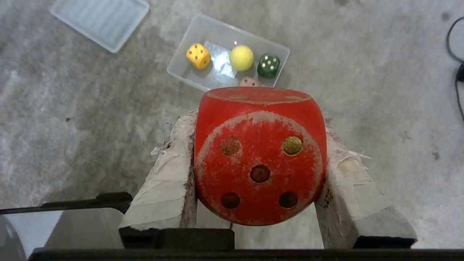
Q: How broad is the ball?
(A) 128 millimeters (B) 61 millimeters
A: (B)
